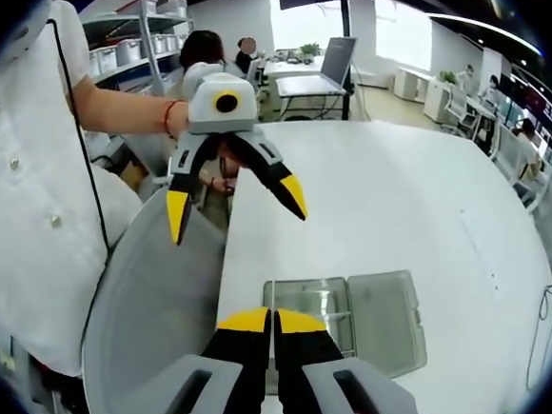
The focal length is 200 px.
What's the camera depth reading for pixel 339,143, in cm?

about 59.0 cm

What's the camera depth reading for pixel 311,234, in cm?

about 36.9 cm

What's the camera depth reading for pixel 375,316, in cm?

about 22.9 cm

